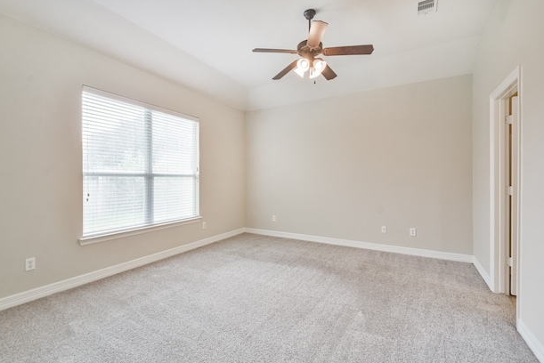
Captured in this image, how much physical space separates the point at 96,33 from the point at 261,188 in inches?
142

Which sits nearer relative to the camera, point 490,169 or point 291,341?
point 291,341

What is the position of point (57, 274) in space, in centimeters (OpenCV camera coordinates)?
(-230, 99, 254)

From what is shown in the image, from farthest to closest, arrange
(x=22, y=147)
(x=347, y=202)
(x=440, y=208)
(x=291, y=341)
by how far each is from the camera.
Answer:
(x=347, y=202), (x=440, y=208), (x=22, y=147), (x=291, y=341)

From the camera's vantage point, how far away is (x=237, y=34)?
3.00 m

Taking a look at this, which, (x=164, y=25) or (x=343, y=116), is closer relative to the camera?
(x=164, y=25)

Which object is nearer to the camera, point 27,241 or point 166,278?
point 27,241

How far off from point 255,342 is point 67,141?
2.81 m

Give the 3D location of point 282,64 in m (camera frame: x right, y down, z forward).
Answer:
(0.17, -1.83, 3.75)

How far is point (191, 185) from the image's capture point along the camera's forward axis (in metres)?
4.27

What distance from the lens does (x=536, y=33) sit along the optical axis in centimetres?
172

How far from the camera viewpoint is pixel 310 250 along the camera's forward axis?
4.12m

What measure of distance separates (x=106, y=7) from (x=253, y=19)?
153 centimetres

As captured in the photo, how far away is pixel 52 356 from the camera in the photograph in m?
1.62

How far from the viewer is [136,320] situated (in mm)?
2046

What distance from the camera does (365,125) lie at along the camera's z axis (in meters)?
4.18

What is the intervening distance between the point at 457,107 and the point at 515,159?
147 centimetres

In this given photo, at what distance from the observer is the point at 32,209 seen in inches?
93.3

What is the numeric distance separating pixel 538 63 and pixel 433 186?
229 centimetres

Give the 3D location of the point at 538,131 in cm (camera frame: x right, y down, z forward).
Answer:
(179, -34, 165)

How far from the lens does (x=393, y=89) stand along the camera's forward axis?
3.95 m

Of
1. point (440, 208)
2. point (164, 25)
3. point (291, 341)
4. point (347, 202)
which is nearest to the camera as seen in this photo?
point (291, 341)

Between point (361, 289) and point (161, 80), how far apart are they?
12.8 ft
